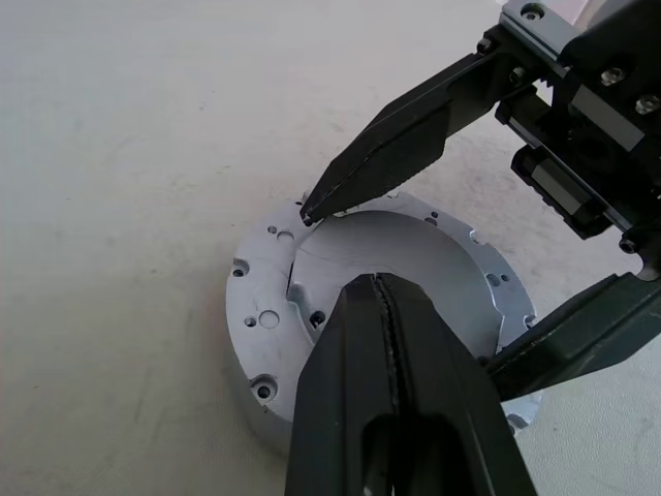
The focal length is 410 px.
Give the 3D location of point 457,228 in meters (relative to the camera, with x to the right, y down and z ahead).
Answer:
(0.044, -0.009, 0.142)

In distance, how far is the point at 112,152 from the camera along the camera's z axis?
176mm

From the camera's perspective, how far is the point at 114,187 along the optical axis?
16.4 cm

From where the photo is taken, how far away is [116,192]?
0.533 ft

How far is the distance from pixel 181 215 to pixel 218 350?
2.40 inches

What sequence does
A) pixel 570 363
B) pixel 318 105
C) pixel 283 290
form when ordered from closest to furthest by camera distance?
pixel 570 363
pixel 283 290
pixel 318 105

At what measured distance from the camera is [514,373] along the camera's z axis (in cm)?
9.1

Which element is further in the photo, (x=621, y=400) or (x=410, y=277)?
(x=621, y=400)

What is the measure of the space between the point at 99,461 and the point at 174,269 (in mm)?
64

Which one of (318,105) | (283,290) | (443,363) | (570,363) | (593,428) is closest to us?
(443,363)

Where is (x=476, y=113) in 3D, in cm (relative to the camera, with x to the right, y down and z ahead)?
(4.6, -4.5, 12.8)

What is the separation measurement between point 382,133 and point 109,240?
0.344 ft

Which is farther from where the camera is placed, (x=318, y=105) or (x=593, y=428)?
(x=318, y=105)

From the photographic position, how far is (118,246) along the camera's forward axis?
14.7 centimetres

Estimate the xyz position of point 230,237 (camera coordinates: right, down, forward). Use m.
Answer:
(-0.040, -0.006, 0.161)

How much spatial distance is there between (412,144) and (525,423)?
8.2cm

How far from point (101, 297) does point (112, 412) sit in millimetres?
39

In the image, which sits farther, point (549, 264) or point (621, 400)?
point (549, 264)

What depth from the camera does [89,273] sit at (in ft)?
0.45

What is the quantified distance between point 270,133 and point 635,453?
204mm

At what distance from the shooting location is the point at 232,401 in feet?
0.40

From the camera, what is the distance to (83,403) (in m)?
0.11

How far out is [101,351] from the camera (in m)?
0.12
